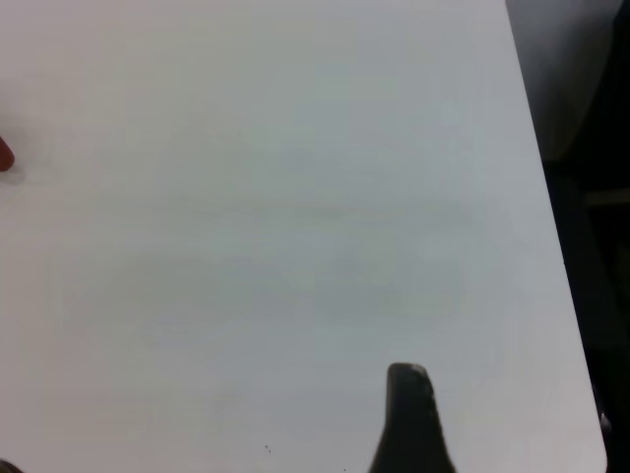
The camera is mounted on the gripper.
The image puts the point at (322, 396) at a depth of 470 mm.
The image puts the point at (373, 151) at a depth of 587 mm.
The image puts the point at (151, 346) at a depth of 486 mm.
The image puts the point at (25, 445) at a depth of 447 mm.
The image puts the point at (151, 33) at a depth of 658 mm.
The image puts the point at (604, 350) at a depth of 689 mm.
